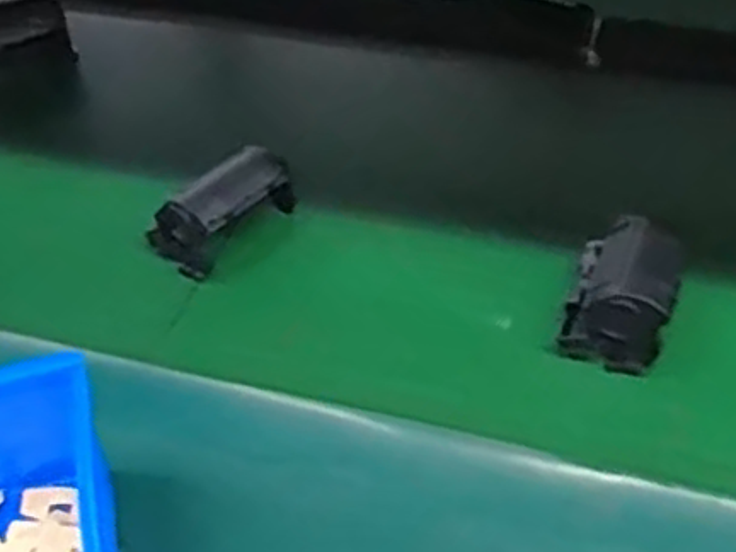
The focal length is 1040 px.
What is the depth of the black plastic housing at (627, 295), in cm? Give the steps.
Edges: (650, 220), (602, 366)
Actual size ≈ 7.3 cm
Size in the image = sqrt((650 - 602)^2 + (366 - 220)^2) = 154 px
Depth = focal length * actual size / size in the image = 1040 * 7.3 / 154 = 49.3 cm
